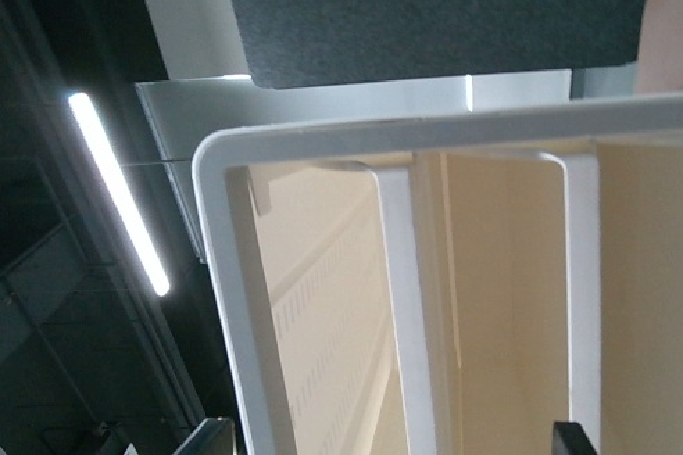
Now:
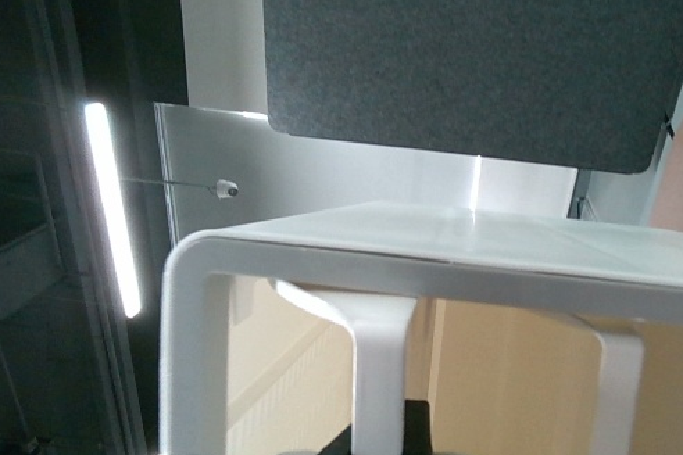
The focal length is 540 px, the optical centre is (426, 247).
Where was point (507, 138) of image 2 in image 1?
[493, 50]
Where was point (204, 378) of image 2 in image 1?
[247, 253]
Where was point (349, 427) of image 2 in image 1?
moved
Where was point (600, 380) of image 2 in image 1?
[570, 195]
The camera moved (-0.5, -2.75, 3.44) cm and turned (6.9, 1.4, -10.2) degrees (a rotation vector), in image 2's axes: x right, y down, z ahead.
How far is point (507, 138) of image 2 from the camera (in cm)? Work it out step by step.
Match in image 1: (493, 50)
Lens distortion: small
Corrected for the turn = (493, 50) rotated by (-6.9, -1.4, 10.2) degrees = (505, 134)
Shift in y = 134 − 138 = -4 px, too small to triangulate
Estimated depth ≈ 265.7 cm
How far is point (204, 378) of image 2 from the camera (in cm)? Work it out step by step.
Match in image 1: (247, 253)
Lens distortion: small
Corrected for the turn = (247, 253) rotated by (-6.9, -1.4, 10.2) degrees = (227, 285)
Shift in y = 285 − 378 = -93 px
Pixels from centre = 285 − 247 = 38 px
Depth = (focal length × move down − pixels from centre × move ahead) ÷ shift = (540 × (-2.75) − 38 × 3.44) ÷ (-93) = (-1485 − 130.72) ÷ (-93) = -1615.72 ÷ (-93) = 17.4 cm
